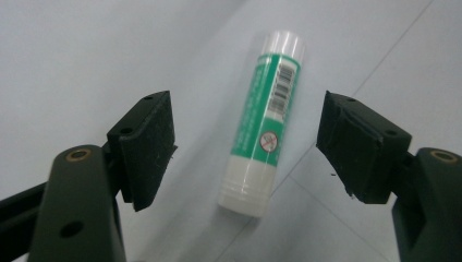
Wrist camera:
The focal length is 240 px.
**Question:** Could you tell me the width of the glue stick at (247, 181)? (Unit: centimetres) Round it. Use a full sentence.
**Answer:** In reality, the glue stick at (247, 181) is 2 cm wide.

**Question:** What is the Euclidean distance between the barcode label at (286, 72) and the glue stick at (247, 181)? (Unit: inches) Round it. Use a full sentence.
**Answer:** The actual distance between the barcode label at (286, 72) and the glue stick at (247, 181) is close to 2 in.

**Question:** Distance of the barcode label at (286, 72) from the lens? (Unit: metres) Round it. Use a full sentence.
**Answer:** In camera coordinates, the barcode label at (286, 72) has a depth of 0.12 m.

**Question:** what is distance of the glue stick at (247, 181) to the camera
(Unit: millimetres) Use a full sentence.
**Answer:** The glue stick at (247, 181) has a depth from the camera of 112 mm.

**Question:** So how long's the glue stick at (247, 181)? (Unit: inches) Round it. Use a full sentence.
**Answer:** A ruler laid along the glue stick at (247, 181) would read about 4 in.

